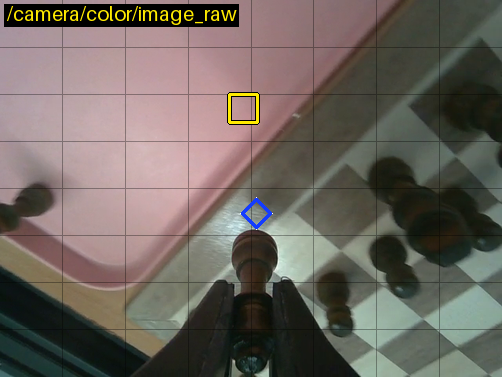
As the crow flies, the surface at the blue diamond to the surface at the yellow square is 4.8 centimeters.
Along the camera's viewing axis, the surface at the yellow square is 14.0 centimeters out.
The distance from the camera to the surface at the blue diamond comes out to 13.8 centimeters.
